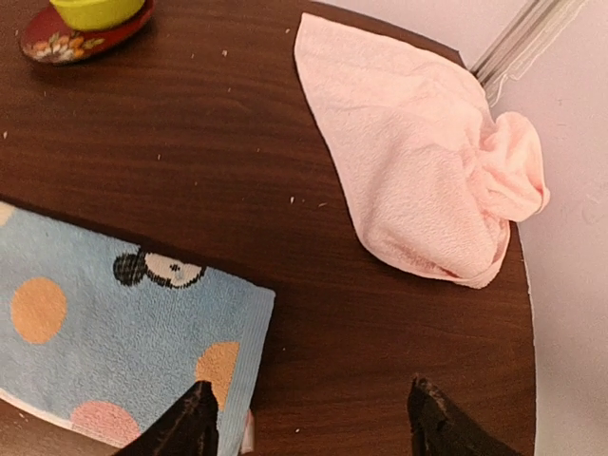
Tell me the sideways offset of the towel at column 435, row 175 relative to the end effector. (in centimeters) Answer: Right 9.6 centimetres
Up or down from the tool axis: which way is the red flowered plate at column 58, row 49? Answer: Up
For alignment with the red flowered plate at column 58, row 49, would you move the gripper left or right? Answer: Left
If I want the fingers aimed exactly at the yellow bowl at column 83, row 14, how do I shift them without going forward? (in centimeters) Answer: Left 21.1 centimetres / up 18.5 centimetres
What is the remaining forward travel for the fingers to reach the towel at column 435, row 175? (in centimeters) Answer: 16.8 centimetres
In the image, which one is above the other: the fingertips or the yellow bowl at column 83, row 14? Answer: The yellow bowl at column 83, row 14
